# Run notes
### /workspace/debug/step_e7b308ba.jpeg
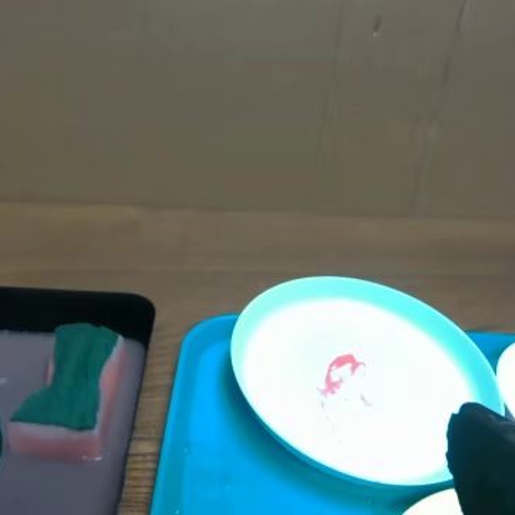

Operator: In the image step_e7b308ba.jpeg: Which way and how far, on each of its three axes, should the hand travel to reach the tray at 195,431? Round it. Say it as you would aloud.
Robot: left two centimetres, down sixteen centimetres, forward fifteen centimetres
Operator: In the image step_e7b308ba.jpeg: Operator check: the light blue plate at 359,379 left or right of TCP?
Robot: right
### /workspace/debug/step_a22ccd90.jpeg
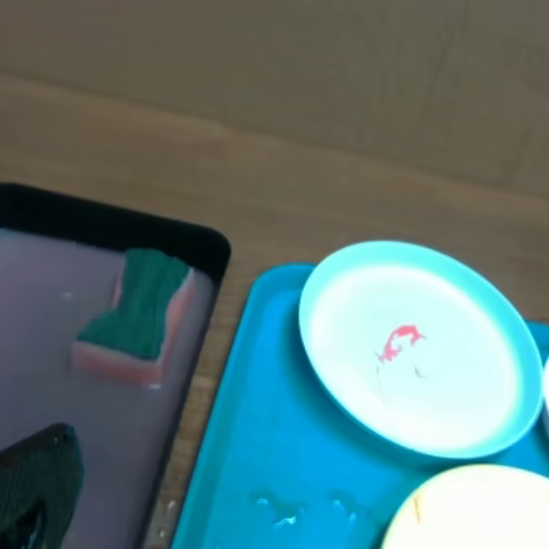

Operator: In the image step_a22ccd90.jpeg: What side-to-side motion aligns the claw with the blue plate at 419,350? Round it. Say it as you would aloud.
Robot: right seven centimetres
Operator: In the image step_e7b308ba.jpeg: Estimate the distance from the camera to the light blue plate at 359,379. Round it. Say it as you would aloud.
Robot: thirty-four centimetres
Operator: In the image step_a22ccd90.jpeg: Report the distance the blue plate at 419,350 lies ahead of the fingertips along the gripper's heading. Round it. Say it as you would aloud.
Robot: twenty-four centimetres
